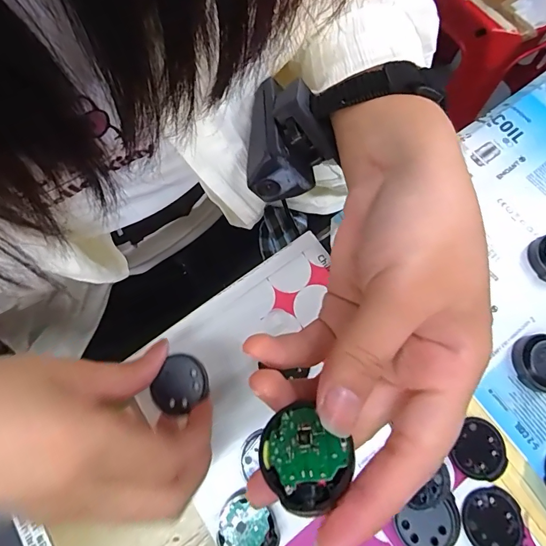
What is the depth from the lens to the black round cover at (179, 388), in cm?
20.2
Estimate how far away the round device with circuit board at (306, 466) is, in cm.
12.6
